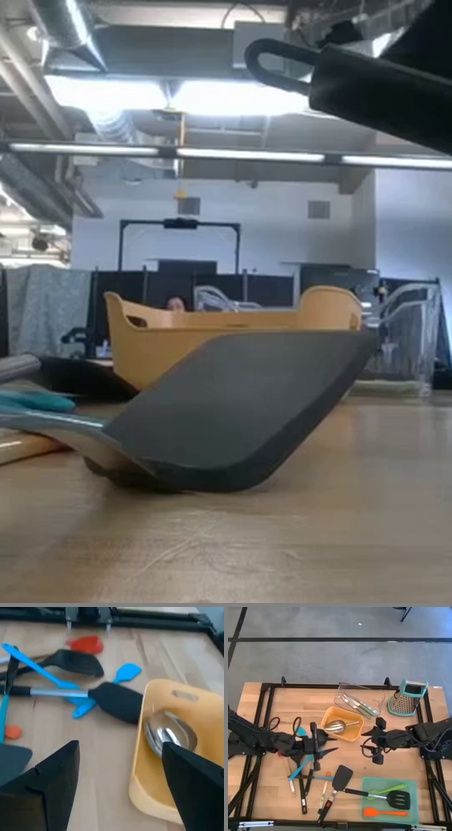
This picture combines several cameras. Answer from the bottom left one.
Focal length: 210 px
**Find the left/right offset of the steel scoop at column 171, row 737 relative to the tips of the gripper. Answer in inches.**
3.8 inches right

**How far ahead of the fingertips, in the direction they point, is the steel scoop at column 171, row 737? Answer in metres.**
about 0.194 metres

